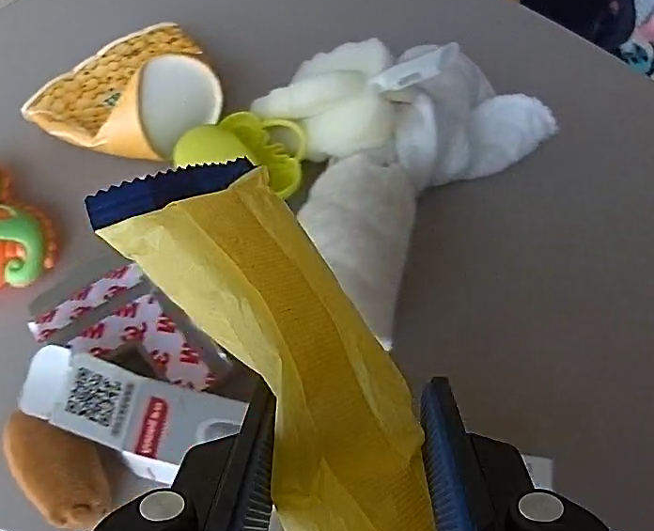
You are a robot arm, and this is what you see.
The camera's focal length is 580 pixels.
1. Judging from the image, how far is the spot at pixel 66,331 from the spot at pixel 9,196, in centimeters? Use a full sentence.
The real-world distance between the spot at pixel 66,331 and the spot at pixel 9,196 is approximately 7.9 cm.
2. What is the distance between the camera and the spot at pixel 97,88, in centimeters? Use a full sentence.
The range from the camera to the spot at pixel 97,88 is 27.6 cm.
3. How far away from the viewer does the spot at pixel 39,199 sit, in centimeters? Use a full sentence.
In this image, the depth of the spot at pixel 39,199 is roughly 25.0 cm.
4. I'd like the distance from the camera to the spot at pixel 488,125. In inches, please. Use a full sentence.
The spot at pixel 488,125 has a depth from the camera of 11.2 in.
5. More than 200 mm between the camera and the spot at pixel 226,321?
no
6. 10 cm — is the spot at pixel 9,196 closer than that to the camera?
no
